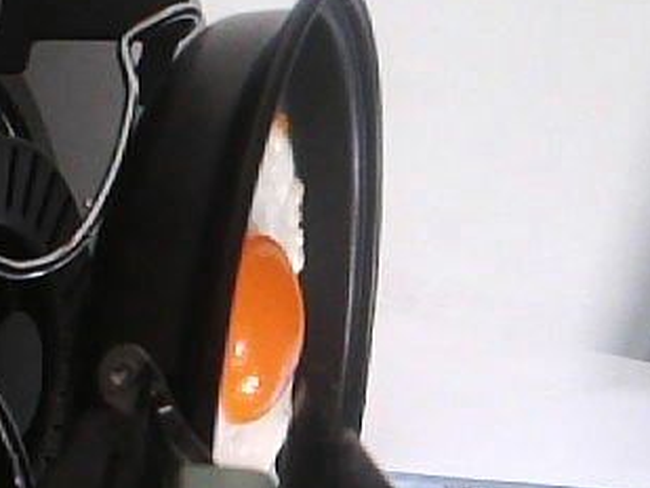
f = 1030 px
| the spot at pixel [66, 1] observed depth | 25.8 cm |
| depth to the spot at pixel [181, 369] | 14.8 cm |
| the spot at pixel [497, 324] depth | 83.8 cm |
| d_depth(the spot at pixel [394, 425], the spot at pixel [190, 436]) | 96.3 cm |
